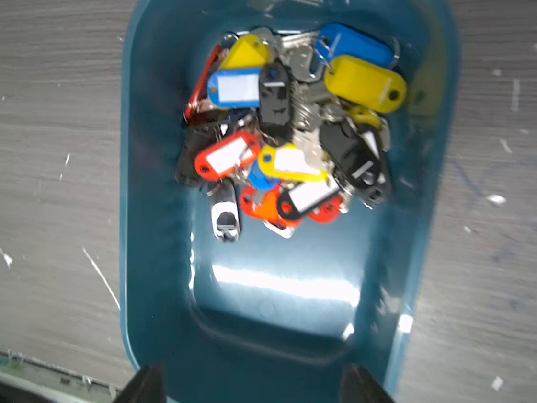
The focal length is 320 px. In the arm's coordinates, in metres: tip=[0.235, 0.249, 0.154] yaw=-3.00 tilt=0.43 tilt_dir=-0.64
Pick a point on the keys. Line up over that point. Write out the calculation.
Keys: at (283, 126)
Where the gripper would land: (325, 240)
Gap right in the image: about -0.025 m
Gap up in the image: about 0.072 m
Image right, in the arm's axes = (cos(yaw), sin(yaw)) = (cos(-3.00), sin(-3.00)) = (-0.990, -0.141)
Image up, in the arm's axes = (-sin(yaw), cos(yaw)) = (0.141, -0.990)
Move = gap right * image right + gap up * image up = -0.025 * (-0.990, -0.141) + 0.072 * (0.141, -0.990) = (0.035, -0.068) m
Target = tip + move = (0.235, 0.249) + (0.035, -0.068) = (0.270, 0.181) m
Distance to move = sqrt(0.035^2 + (-0.068)^2) = 0.076 m
Lined up before the move (within 0.02 m)? 0.076 >= 0.02, so no
